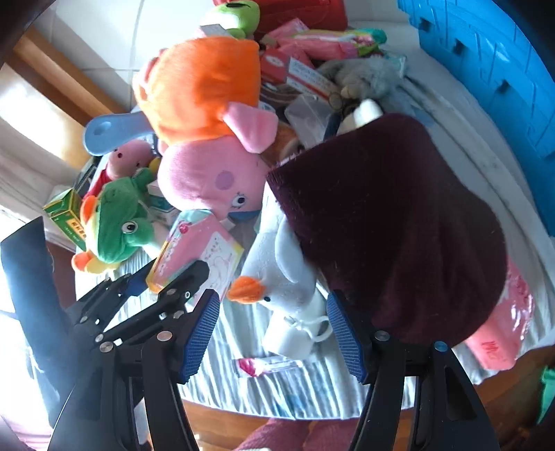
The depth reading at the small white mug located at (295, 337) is 6.5in.
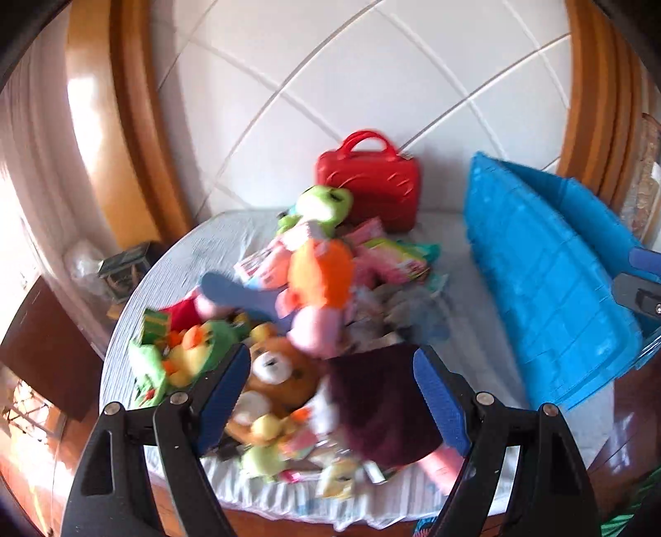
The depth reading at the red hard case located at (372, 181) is 24.8in.
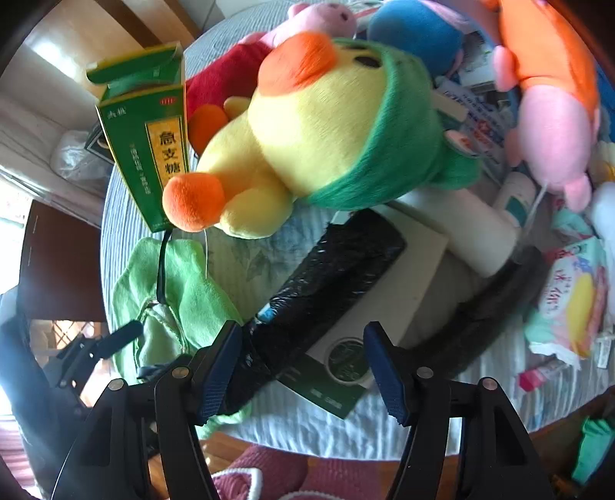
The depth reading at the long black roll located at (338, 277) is 5.1in.
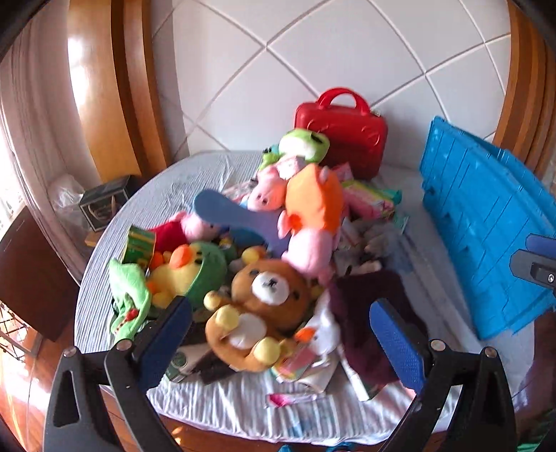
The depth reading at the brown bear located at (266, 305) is 10.9in.
